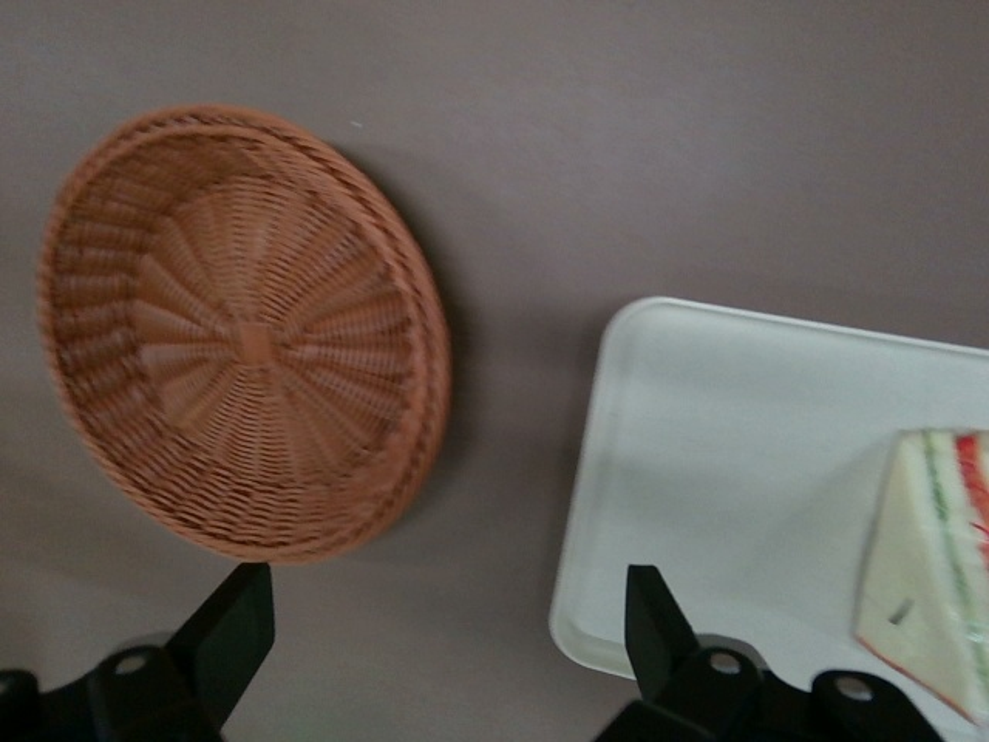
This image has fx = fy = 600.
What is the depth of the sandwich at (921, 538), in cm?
37.1
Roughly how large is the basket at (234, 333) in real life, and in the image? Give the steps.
Real size ≈ 28.8 cm
Edge pixels: (118, 130), (372, 535)
Size in pixels = sqrt((372 - 118)^2 + (535 - 130)^2) = 478 px
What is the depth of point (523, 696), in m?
0.458
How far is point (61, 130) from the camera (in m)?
0.426
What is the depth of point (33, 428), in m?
0.504
